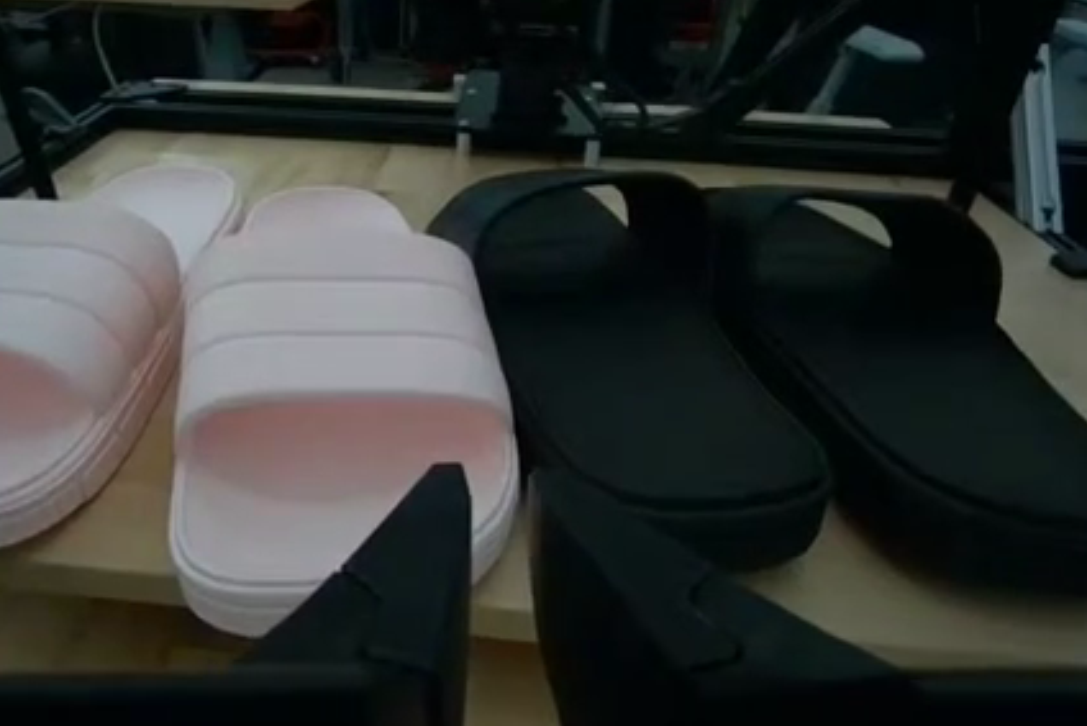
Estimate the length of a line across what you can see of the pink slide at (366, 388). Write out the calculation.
Actual size: about 9.4 cm
Edges: (177, 438), (494, 356)
Apparent size = sqrt((494 - 177)^2 + (438 - 356)^2) = 327 px
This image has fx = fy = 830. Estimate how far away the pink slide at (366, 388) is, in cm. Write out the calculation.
Distance from the camera = focal length * actual size / apparent size = 830 * 9.4 / 327 = 23.9 cm
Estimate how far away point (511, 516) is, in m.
0.233
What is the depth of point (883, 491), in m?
0.235
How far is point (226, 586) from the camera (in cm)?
19.0
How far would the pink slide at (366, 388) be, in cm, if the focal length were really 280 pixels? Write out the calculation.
Distance from the camera = focal length * actual size / apparent size = 280 * 9.4 / 327 = 8.0 cm
